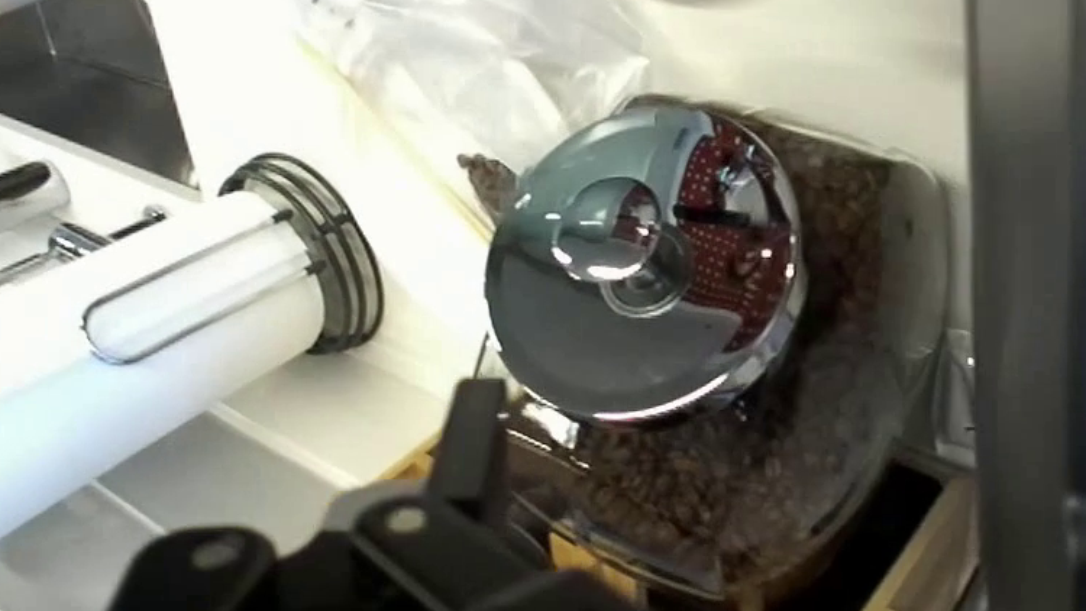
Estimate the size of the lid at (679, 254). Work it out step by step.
Physical span ~ 12.2 cm
Endpoints: (487, 296), (800, 228)
Span in the image = sqrt((800 - 487)**2 + (296 - 228)**2) = 320 px
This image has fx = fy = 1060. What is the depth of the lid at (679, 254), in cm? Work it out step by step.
Distance = focal length * physical span / span in the image = 1060 * 12.2 / 320 = 40.4 cm
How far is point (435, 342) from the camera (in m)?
0.789
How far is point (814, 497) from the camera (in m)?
0.446
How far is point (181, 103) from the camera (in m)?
0.869
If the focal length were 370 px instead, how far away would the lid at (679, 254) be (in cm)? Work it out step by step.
Distance = focal length * physical span / span in the image = 370 * 12.2 / 320 = 14.1 cm
